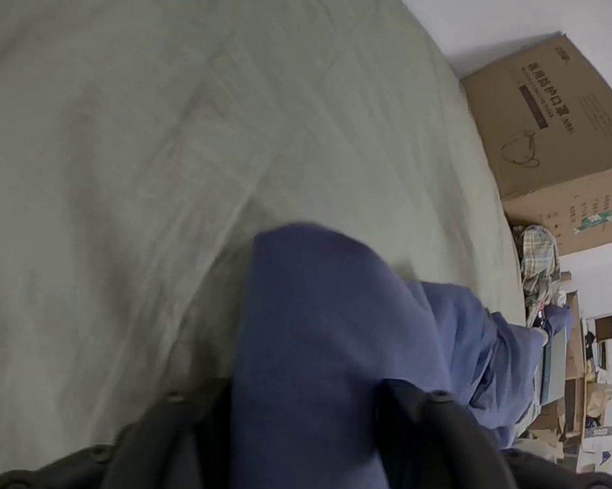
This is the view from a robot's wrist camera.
the blue shirt at pixel (309, 368) behind pixel (137, 350) (depth) ... 2.5 centimetres.
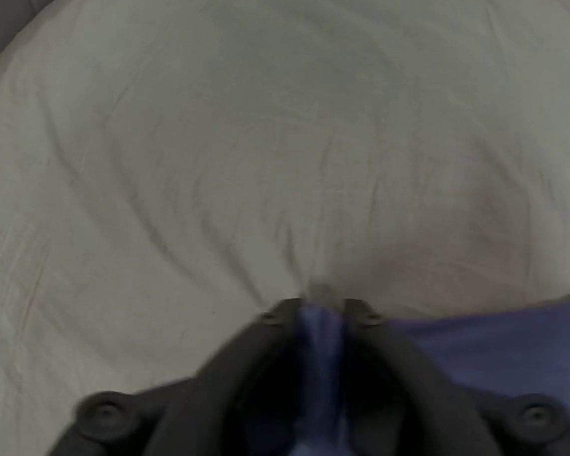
pixel (257, 291) behind pixel (377, 332) (depth) ... 3.8 centimetres.
